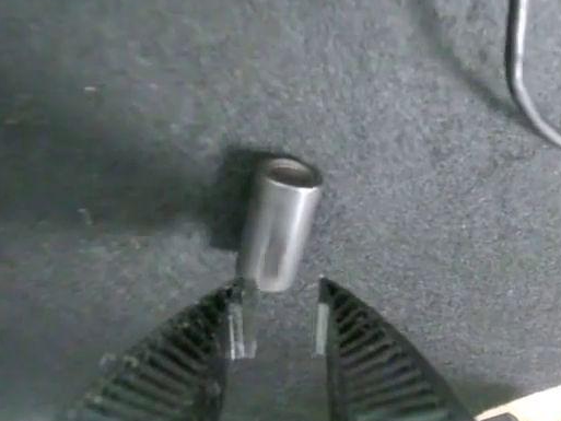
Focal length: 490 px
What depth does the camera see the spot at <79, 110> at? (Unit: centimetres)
around 12.0 cm
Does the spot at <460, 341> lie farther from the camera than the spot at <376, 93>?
yes
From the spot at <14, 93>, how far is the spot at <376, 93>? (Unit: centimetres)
around 8.6 cm
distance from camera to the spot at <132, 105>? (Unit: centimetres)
around 12.1 cm
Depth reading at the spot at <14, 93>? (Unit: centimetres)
around 11.7 cm
